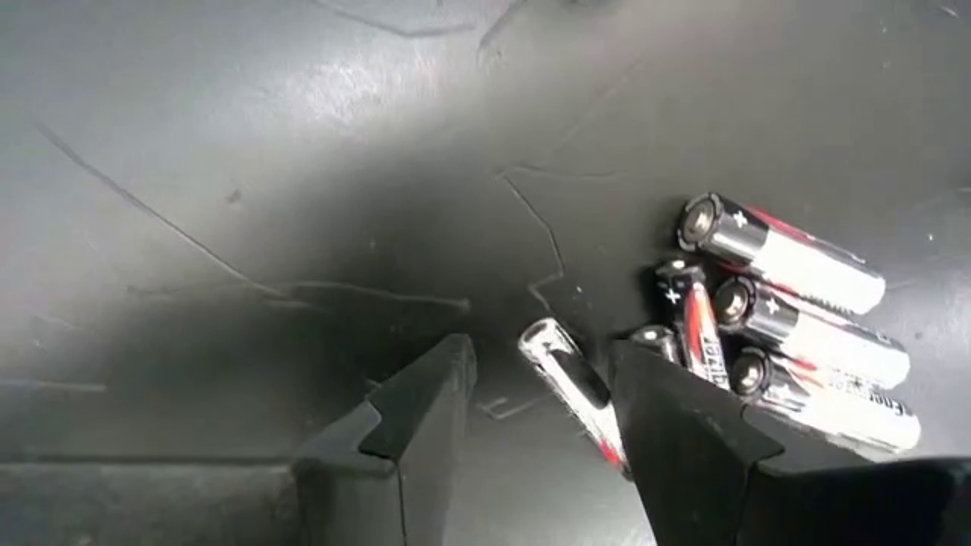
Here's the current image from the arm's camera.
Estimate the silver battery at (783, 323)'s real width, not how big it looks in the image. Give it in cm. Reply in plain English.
Width-wise, the silver battery at (783, 323) comes in at 1.2 centimeters.
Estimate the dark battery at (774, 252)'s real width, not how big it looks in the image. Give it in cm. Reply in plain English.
Width-wise, the dark battery at (774, 252) comes in at 1.2 centimeters.
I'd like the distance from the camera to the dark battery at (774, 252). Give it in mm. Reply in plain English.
From the viewpoint of this photo, the dark battery at (774, 252) is 97 millimeters away.
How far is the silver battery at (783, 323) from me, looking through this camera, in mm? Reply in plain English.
The range from the camera to the silver battery at (783, 323) is 99 millimeters.
